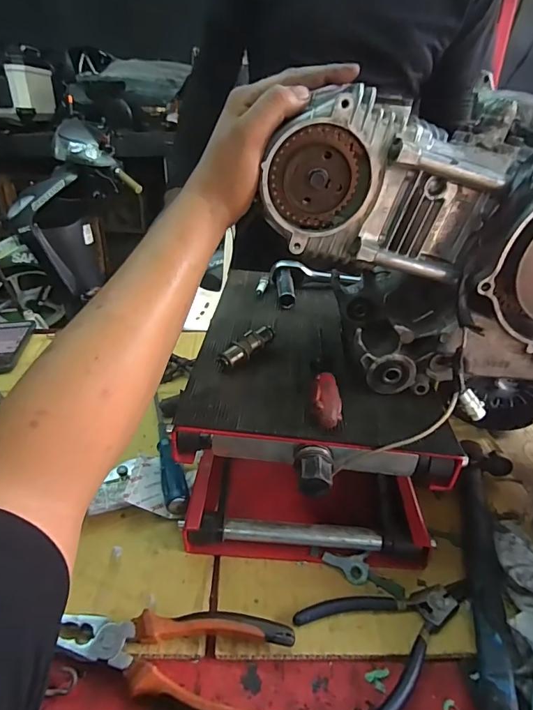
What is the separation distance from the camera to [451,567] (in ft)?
1.341

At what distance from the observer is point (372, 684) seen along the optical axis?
1.106 feet

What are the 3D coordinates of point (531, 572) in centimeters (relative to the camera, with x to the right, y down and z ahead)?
(22.2, 18.3, 37.2)

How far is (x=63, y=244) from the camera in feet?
6.247

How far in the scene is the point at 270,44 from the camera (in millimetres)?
663

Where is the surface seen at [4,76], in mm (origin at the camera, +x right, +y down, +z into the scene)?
(-1252, -1333, 1934)

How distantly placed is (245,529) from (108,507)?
146mm

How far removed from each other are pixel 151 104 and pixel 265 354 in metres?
1.978

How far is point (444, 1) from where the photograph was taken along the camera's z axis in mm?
647

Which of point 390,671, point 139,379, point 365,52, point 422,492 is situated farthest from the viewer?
point 365,52

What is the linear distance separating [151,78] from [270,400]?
6.744 feet

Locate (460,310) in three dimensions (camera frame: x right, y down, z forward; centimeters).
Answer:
(15.0, -3.5, 33.6)

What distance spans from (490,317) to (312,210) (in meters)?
0.165

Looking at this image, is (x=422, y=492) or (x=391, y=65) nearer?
(x=422, y=492)

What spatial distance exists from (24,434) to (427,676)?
348mm

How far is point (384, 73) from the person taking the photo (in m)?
0.671

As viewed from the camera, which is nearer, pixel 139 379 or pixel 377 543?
pixel 139 379

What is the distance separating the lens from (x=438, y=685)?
13.32 inches

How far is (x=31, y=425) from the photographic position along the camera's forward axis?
0.242 meters

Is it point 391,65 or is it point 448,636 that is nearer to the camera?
point 448,636

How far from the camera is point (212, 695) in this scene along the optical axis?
0.327 m

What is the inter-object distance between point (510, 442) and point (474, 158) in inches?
15.33

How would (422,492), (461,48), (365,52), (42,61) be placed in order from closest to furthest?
(422,492) → (365,52) → (461,48) → (42,61)
